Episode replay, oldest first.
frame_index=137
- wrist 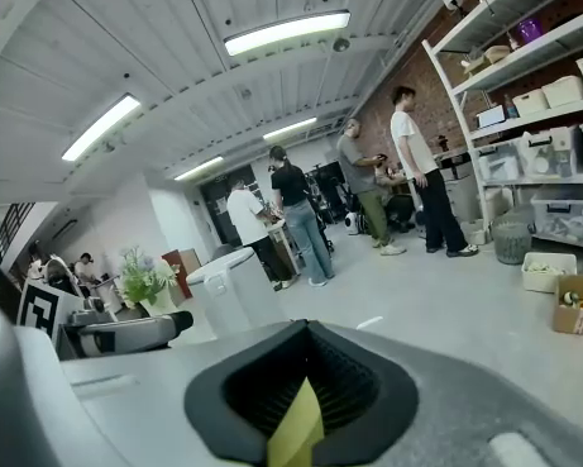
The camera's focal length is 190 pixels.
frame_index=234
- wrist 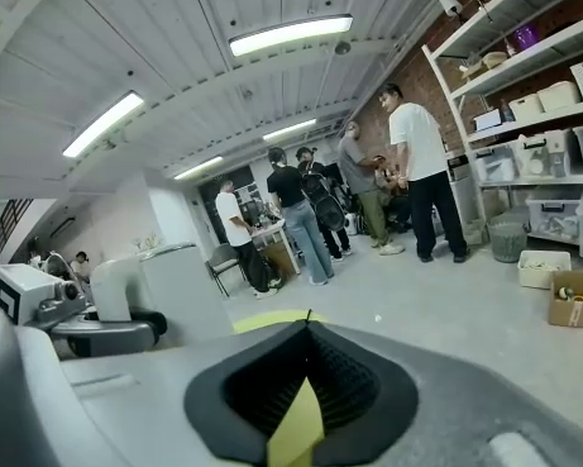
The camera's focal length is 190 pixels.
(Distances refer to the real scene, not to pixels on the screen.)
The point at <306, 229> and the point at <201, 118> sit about 8.4 feet from each other.
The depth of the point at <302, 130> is 14.2 feet.
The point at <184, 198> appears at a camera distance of 15.1 feet.
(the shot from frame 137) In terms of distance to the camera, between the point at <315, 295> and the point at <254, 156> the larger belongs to the point at <254, 156>.
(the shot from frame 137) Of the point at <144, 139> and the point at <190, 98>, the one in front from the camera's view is the point at <190, 98>.
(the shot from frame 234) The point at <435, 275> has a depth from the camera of 4.3 feet.
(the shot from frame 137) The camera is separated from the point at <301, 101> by 10.9 feet.
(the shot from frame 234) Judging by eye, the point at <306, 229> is 7.0 feet from the camera.
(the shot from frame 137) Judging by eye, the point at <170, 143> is 9.9 feet from the camera.
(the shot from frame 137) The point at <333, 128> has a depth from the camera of 15.0 feet.
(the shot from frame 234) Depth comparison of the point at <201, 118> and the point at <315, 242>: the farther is the point at <201, 118>.
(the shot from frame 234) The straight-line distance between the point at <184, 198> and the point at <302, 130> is 11.3 feet.
